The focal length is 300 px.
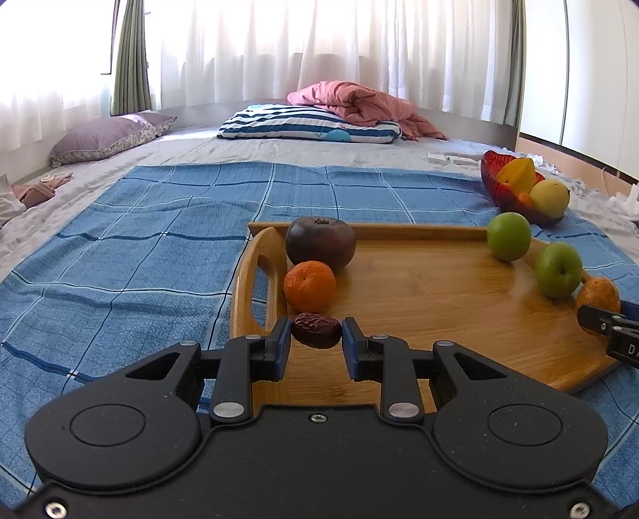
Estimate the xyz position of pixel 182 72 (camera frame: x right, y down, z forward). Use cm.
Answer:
(-74.9, -98.6, 130.2)

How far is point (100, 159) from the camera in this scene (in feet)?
2.809

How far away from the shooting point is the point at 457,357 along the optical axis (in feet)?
0.284

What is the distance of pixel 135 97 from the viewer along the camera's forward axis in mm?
1192

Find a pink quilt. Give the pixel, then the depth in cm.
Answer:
[360,100], 100.3 cm

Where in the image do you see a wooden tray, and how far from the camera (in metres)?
[439, 304], 0.238 metres

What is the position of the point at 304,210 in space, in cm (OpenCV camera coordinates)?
(-1.9, -5.7, 41.2)

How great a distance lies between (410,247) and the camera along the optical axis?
12.68 inches

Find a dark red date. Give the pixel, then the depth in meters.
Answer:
(316,334), 0.138 meters

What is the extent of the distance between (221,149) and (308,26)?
98.7 centimetres

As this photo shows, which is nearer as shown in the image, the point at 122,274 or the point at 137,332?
the point at 137,332

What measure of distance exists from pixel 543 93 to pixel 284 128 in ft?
4.540

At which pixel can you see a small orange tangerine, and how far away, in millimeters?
(310, 286), 210 millimeters

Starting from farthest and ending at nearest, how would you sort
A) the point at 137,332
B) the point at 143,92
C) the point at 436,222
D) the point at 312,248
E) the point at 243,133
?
the point at 143,92 → the point at 243,133 → the point at 436,222 → the point at 312,248 → the point at 137,332

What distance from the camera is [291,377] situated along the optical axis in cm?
17.2

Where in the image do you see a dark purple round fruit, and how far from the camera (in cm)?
(320, 242), 24.8 cm

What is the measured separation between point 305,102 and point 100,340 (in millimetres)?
1209

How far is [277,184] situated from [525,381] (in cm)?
47.3

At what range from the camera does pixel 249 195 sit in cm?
44.8

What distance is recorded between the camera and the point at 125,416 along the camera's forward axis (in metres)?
0.049

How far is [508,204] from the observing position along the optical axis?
46.2cm
